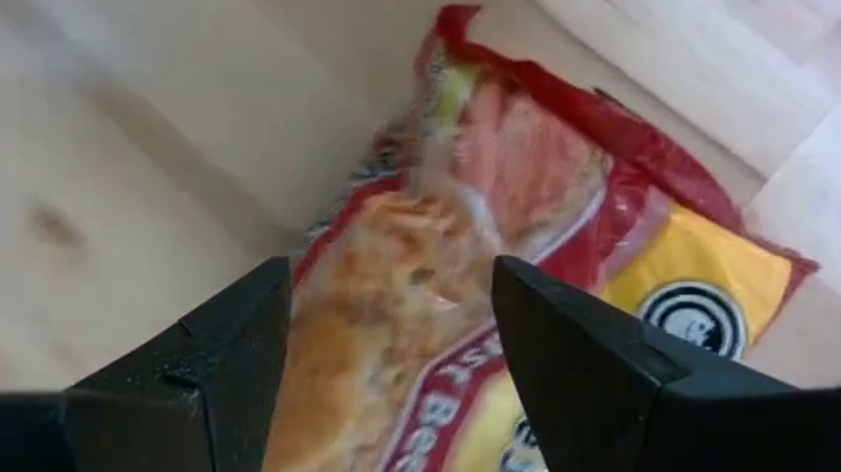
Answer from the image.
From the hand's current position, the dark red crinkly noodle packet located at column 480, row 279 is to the right.
